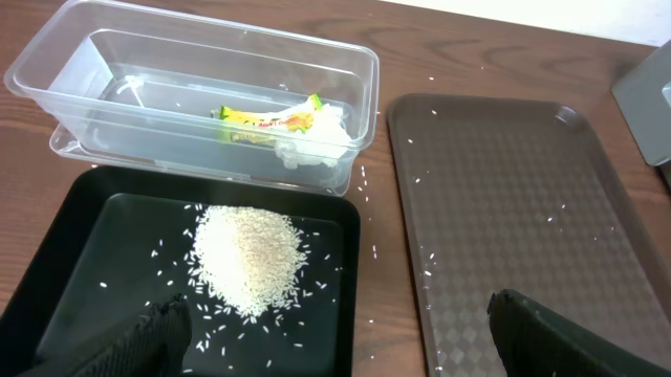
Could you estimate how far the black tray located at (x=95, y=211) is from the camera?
33.6 cm
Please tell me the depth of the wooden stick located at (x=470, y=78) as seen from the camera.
Wooden stick not visible
